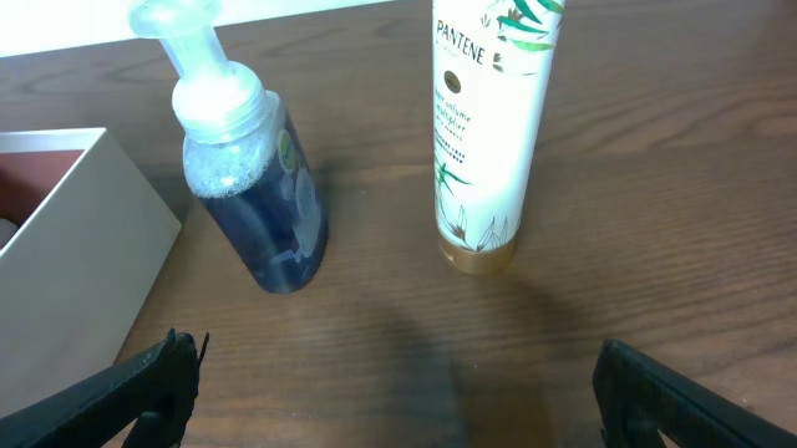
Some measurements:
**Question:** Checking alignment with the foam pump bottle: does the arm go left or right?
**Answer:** left

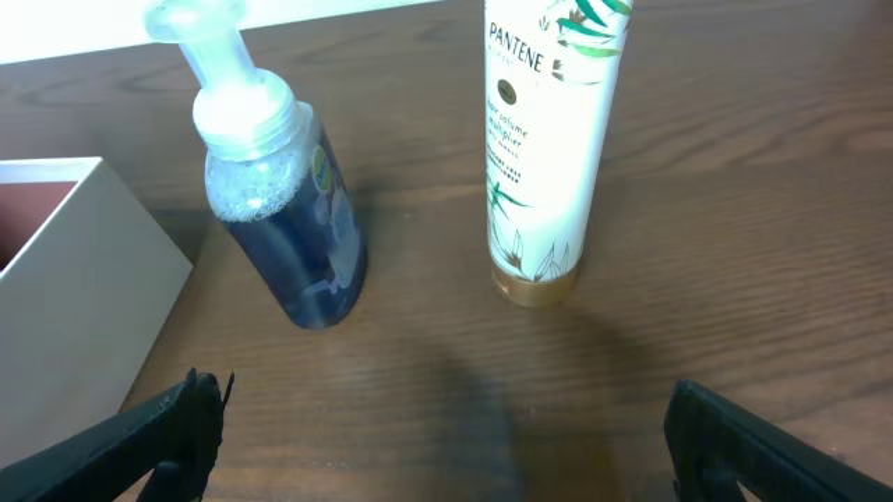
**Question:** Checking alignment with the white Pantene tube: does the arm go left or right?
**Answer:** right

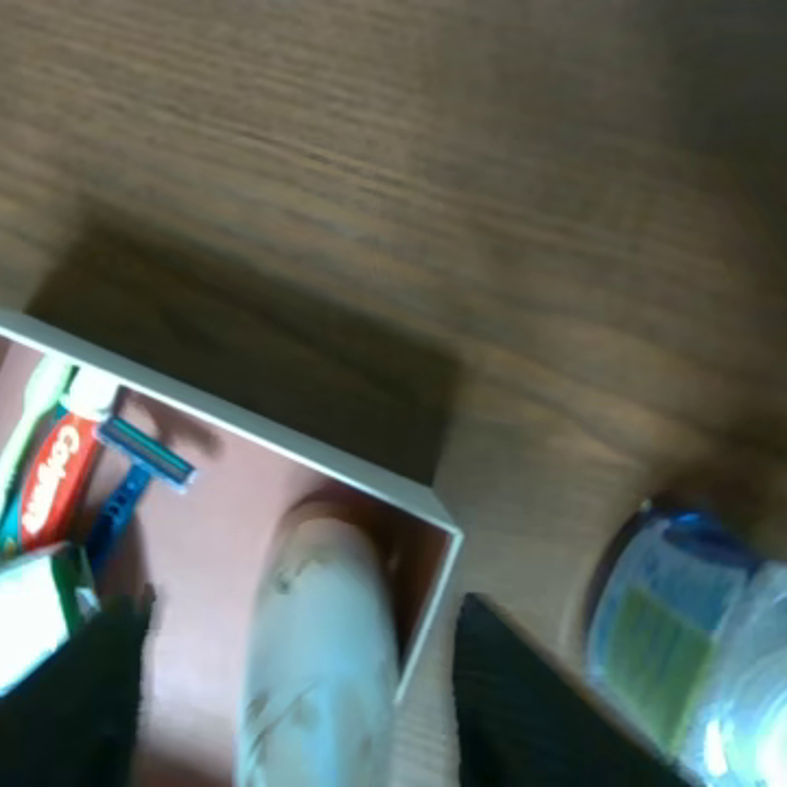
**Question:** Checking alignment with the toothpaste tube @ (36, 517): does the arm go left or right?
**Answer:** left

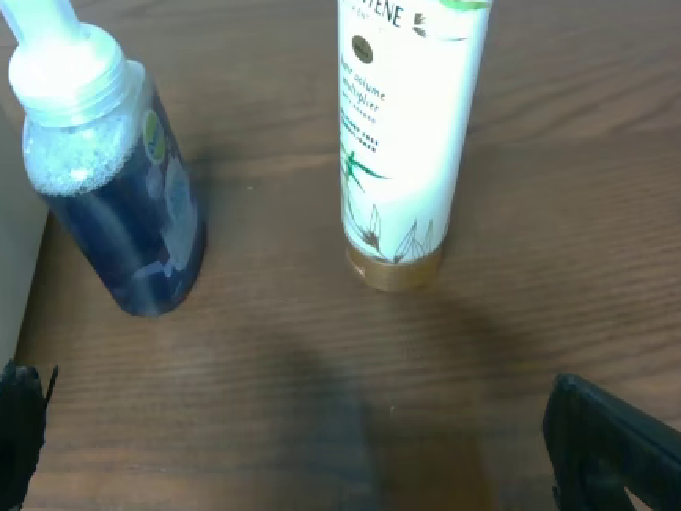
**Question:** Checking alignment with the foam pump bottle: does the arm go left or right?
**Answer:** left

